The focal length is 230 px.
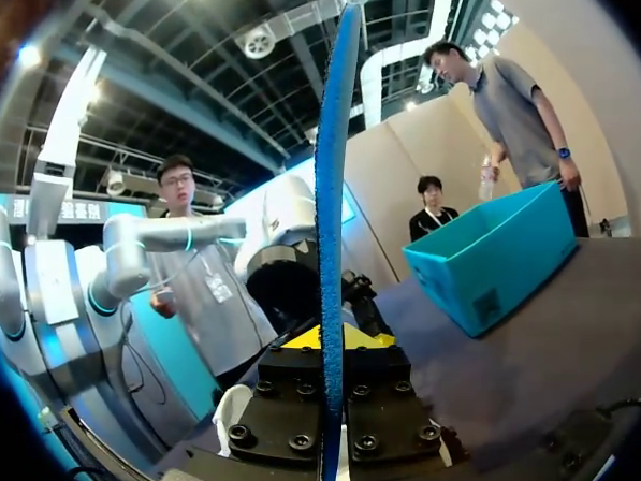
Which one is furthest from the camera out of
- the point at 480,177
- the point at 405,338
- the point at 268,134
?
the point at 268,134

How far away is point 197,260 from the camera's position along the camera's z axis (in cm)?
82.1

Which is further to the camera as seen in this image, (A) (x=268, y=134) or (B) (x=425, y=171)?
(A) (x=268, y=134)

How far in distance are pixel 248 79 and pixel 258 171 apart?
2.71 m

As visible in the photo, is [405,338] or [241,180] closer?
[405,338]

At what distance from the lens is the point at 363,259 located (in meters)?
1.99

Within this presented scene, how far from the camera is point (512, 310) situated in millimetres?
252

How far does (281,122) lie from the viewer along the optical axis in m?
5.23

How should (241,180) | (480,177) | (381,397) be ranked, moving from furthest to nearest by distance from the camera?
(241,180)
(480,177)
(381,397)

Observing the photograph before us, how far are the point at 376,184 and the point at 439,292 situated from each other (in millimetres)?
1688

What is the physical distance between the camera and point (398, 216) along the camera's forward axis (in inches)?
74.55

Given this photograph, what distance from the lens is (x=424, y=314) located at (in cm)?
46.4

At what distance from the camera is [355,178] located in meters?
1.98

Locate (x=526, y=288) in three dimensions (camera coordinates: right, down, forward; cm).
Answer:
(33.0, 7.8, 24.5)

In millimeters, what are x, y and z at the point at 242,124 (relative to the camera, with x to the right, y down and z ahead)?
(-1901, -2755, 4650)

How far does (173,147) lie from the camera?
13.219 ft

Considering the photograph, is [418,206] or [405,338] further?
[418,206]

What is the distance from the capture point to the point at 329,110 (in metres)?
0.06

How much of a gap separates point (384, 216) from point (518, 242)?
1713 millimetres

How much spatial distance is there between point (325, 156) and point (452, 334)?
15.30 inches

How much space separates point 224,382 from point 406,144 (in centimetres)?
219.5

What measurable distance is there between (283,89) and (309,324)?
210.11 inches

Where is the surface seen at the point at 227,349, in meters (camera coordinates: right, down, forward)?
(-0.386, 0.440, 0.789)
